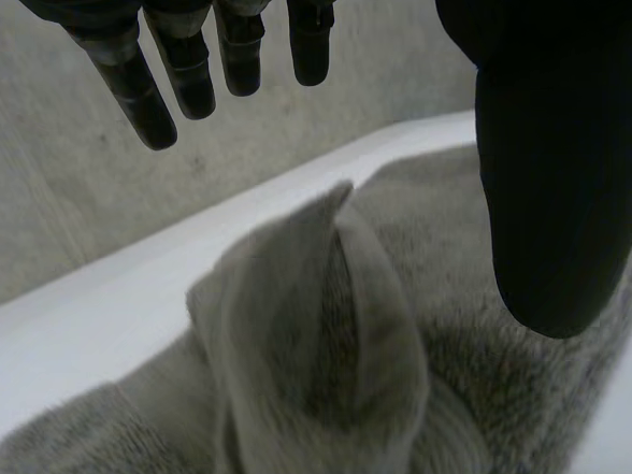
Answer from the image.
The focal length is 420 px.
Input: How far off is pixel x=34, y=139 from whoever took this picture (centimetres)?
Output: 55 cm, roughly.
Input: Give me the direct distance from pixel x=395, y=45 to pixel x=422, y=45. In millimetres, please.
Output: roughly 96 mm
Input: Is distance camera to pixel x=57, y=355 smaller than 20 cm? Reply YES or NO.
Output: NO.
